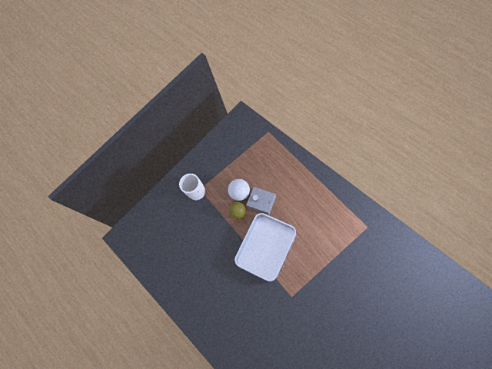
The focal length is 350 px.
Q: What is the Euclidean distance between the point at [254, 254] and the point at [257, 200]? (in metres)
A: 0.179 m
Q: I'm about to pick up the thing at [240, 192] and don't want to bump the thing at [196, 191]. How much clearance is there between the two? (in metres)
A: 0.089 m
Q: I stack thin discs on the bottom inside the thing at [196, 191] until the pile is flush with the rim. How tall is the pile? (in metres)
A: 0.085 m
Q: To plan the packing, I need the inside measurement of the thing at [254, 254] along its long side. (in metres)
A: 0.180 m
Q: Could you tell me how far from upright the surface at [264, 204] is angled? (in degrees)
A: 89 deg
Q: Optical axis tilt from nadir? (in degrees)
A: 22 deg
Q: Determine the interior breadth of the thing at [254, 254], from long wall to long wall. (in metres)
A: 0.137 m
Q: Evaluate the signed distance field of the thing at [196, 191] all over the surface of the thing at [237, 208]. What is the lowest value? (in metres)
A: 0.112 m
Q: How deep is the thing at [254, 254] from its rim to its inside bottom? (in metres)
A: 0.034 m
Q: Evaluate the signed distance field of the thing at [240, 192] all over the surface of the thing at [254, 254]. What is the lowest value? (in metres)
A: 0.073 m
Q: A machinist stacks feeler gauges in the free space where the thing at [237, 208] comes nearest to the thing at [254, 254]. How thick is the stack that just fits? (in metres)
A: 0.039 m
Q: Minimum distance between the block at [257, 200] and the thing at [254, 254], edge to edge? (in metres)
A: 0.009 m
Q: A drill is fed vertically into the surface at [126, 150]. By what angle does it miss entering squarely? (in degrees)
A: 90 deg
